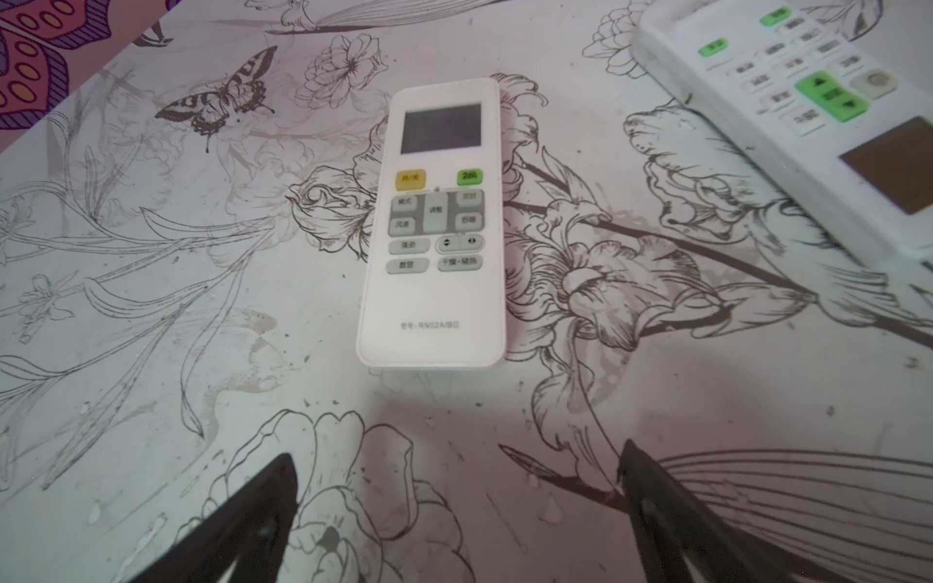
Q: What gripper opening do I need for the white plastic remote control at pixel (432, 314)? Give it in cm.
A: roughly 5.4 cm
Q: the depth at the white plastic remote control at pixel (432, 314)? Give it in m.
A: roughly 0.120 m
